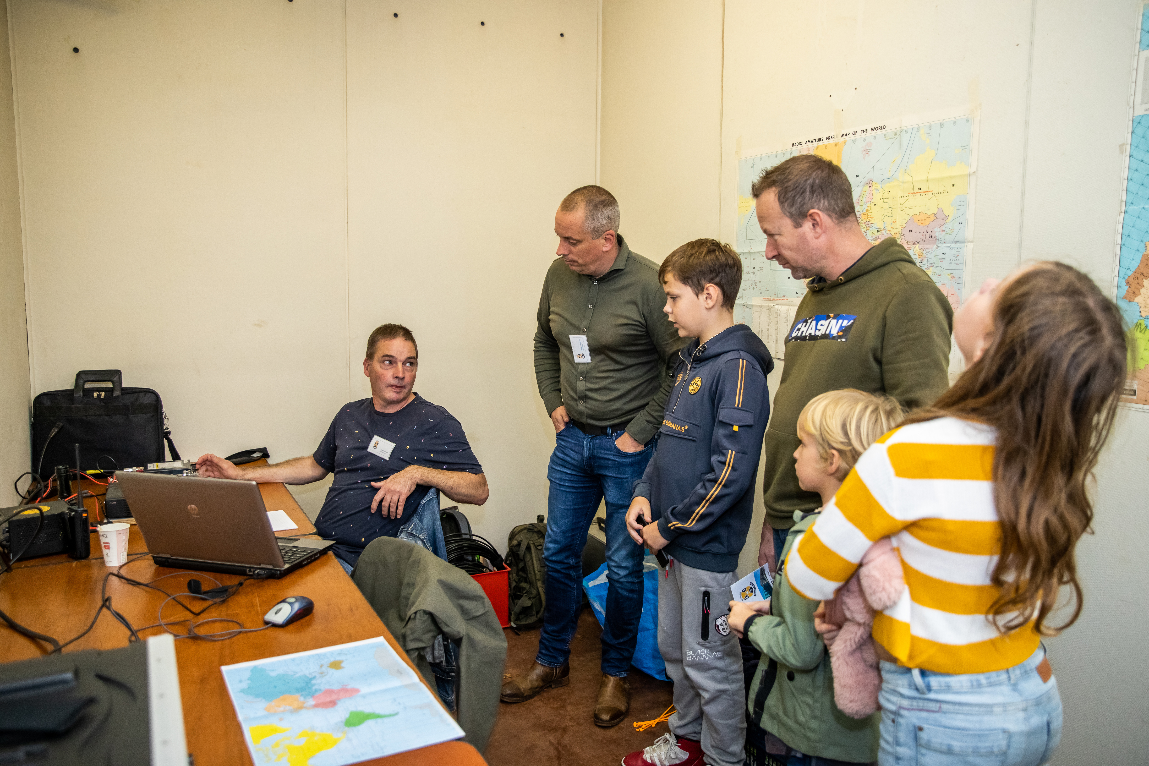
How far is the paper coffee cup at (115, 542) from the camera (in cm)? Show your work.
Edges: (113, 522), (113, 566)
Actual span ≈ 10.6 cm
Span in the image = 566 − 522 = 44 px
Focal length ≈ 740 px
Depth = focal length × actual span / span in the image = 740 × 10.6 / 44 = 178.3 cm
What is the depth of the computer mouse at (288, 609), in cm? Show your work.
Edges: (264, 622), (311, 600)
Actual span ≈ 10.3 cm
Span in the image = √((311 − 264)² + (622 − 600)²) = 52 px
Depth = focal length × actual span / span in the image = 740 × 10.3 / 52 = 146.6 cm
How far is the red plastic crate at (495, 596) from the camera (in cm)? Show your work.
Edges: (477, 573), (508, 626)
Actual span ≈ 26.5 cm
Span in the image = √((508 − 477)² + (626 − 573)²) = 61 px
Depth = focal length × actual span / span in the image = 740 × 26.5 / 61 = 321.5 cm
